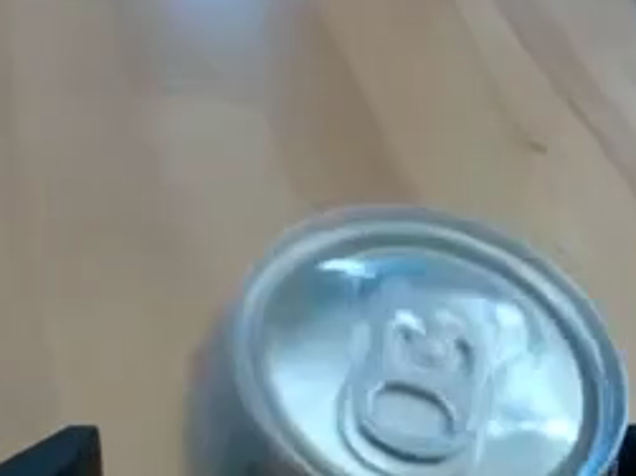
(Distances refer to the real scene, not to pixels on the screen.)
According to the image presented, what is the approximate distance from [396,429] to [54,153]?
8.99 inches

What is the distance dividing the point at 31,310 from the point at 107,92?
0.354 ft

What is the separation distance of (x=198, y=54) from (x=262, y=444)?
276 mm

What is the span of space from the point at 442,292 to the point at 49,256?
181mm

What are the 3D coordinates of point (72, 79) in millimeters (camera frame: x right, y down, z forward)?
(-96, -61, 322)

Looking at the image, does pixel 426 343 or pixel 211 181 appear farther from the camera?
pixel 211 181

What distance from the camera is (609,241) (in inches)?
12.72

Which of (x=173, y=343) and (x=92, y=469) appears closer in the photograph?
(x=92, y=469)

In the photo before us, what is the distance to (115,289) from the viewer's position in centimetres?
25.8

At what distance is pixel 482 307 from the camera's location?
111 mm

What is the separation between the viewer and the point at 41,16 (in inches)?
13.56

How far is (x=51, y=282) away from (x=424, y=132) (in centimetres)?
16.5

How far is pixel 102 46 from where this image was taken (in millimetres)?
339

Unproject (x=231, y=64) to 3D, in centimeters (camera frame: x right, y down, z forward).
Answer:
(-3.6, -7.1, 34.8)

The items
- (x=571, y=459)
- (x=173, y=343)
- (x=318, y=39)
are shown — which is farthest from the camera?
(x=318, y=39)

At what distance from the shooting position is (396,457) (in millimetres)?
94

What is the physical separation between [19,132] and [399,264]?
222mm

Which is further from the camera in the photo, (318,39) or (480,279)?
(318,39)

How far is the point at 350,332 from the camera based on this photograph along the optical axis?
0.106 m

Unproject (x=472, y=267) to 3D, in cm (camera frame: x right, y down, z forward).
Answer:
(2.1, 0.4, 11.7)

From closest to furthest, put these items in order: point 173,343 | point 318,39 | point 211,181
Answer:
1. point 173,343
2. point 211,181
3. point 318,39

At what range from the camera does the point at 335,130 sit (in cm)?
33.3

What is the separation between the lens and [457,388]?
102mm
